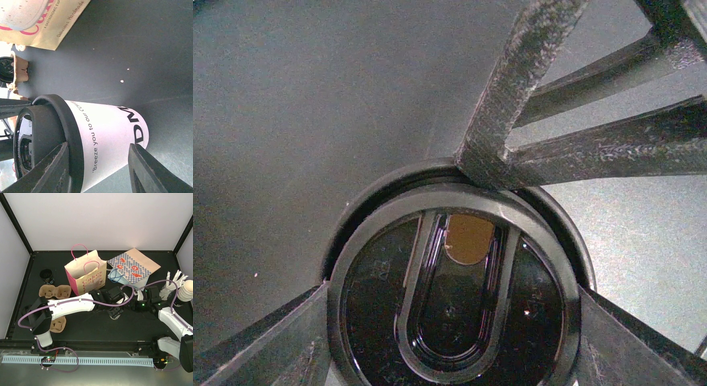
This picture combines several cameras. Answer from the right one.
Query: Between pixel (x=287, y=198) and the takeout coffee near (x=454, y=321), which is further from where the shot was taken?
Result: Farther: pixel (x=287, y=198)
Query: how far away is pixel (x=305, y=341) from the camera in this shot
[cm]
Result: Depth: 7.5 cm.
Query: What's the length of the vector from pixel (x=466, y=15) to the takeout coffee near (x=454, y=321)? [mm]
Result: It's about 200 mm.
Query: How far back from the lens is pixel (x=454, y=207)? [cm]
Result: Pixel (x=454, y=207) sits about 8.1 cm away.
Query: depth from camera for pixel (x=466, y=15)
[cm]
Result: About 21.2 cm from the camera.
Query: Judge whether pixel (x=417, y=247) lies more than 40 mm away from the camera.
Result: Yes.
